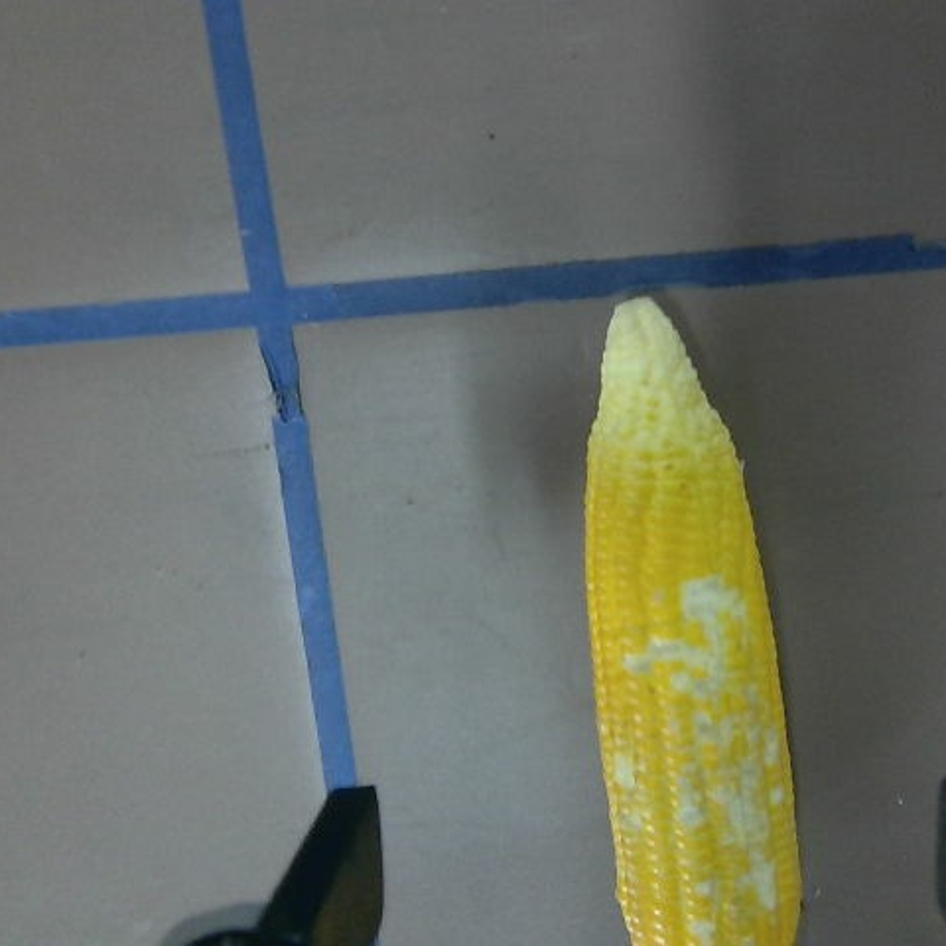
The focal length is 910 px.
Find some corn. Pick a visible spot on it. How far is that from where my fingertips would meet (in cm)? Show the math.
Where the fingertips would meet: at (651, 803), depth ≈ 16.0 cm
Corn: at (690, 714), depth ≈ 19.6 cm
Forward = object depth − fingertip depth = 19.6 − 16.0 = 3.6 cm
Right of the fingertips ≈ 1.1 cm
Down from the fingertips ≈ -0.6 cm
Distance = √(forward² + right² + down²) = √(3.6² + 1.1² + (-0.6)²) = 3.8 cm
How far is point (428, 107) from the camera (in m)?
0.190
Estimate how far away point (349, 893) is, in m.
0.128
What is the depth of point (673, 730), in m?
0.196
